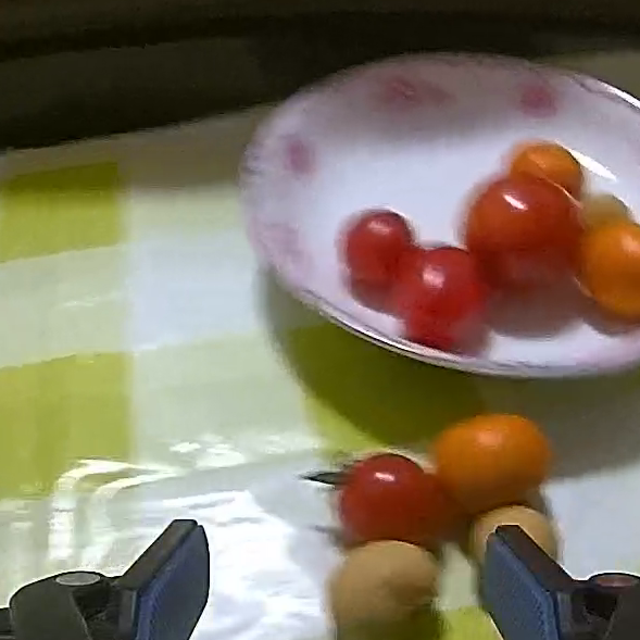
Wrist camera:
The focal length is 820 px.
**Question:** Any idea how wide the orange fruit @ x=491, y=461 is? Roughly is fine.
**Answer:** 3 cm.

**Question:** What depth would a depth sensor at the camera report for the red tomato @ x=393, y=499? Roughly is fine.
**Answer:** 20 cm.

